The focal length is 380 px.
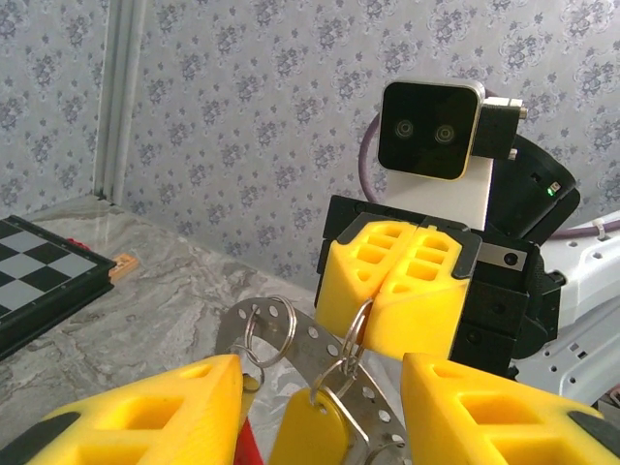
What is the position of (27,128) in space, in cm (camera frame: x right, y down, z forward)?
(-46.0, -16.8, 60.2)

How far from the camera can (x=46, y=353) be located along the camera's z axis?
424 millimetres

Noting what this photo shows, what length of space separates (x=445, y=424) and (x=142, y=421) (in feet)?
0.184

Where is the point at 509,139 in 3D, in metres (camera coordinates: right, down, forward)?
(0.085, -0.041, 0.165)

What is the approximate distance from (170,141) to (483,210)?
0.707m

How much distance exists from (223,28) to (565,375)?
70.5 centimetres

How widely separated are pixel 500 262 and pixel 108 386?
0.424 meters

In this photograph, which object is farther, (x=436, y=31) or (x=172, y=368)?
(x=436, y=31)

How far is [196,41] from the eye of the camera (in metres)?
0.678

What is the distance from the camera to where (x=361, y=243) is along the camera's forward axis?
0.474 ft

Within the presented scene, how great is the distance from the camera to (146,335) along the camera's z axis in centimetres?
49.3

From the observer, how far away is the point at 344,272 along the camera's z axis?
127mm

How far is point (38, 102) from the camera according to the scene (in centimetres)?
60.2

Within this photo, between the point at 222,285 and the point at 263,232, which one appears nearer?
the point at 222,285

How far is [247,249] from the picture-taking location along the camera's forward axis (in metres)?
0.802

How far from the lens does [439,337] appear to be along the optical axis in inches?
4.85

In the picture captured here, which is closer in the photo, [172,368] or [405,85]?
[405,85]
